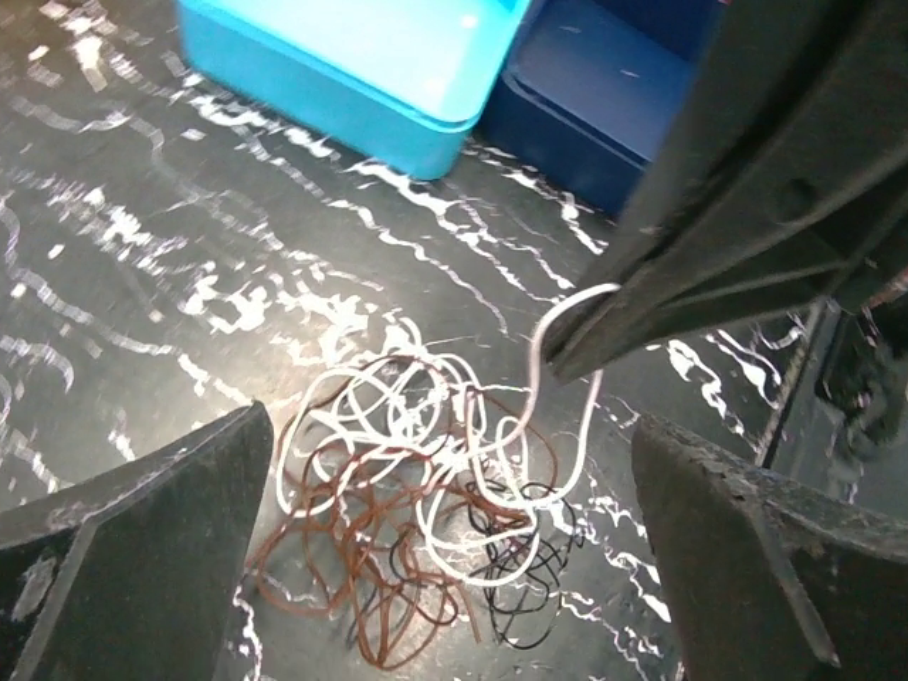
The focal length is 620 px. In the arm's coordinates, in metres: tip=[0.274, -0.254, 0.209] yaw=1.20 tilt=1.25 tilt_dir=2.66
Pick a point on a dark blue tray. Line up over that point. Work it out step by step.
Dark blue tray: pixel (593, 84)
Where the gripper would land: (336, 501)
Gap right in the image ≈ 0.173 m
Gap up in the image ≈ 0.316 m
Image right, in the arm's axes = (cos(yaw), sin(yaw)) = (cos(1.20), sin(1.20)) = (0.362, 0.932)
Image up, in the arm's axes = (-sin(yaw), cos(yaw)) = (-0.932, 0.362)
Move = gap right · image right + gap up · image up = 0.173 · (0.362, 0.932) + 0.316 · (-0.932, 0.362) = (-0.232, 0.276) m
Target = tip + move = (0.274, -0.254) + (-0.232, 0.276) = (0.042, 0.022) m
Distance to move = √((-0.232)² + 0.276²) = 0.361 m
Lined up before moving (within 0.02 m)? 0.361 ≥ 0.02, so no
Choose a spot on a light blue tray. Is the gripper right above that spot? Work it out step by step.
Light blue tray: pixel (410, 70)
Where the gripper would land: (336, 501)
Gap right in the image ≈ 0.030 m
Gap up in the image ≈ 0.289 m
Image right, in the arm's axes = (cos(yaw), sin(yaw)) = (cos(1.20), sin(1.20)) = (0.362, 0.932)
Image up, in the arm's axes = (-sin(yaw), cos(yaw)) = (-0.932, 0.362)
Move = gap right · image right + gap up · image up = 0.030 · (0.362, 0.932) + 0.289 · (-0.932, 0.362) = (-0.258, 0.133) m
Target = tip + move = (0.274, -0.254) + (-0.258, 0.133) = (0.016, -0.121) m
Distance to move = √((-0.258)² + 0.133²) = 0.290 m
Lined up (within 0.02 m)? 0.290 ≥ 0.02, so no
